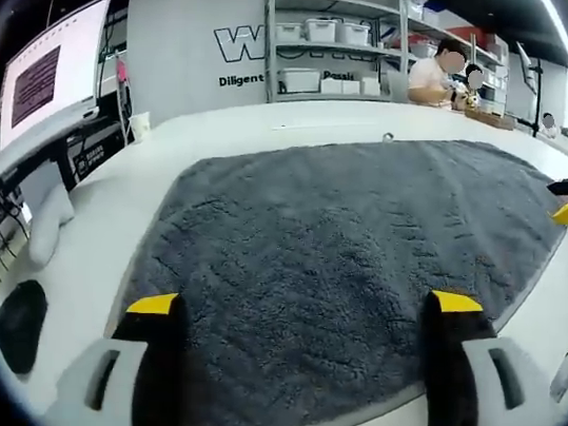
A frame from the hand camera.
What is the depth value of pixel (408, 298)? 0.106 meters.
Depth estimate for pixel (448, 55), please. 0.918 meters.
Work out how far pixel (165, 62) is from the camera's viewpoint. 1.918 meters.
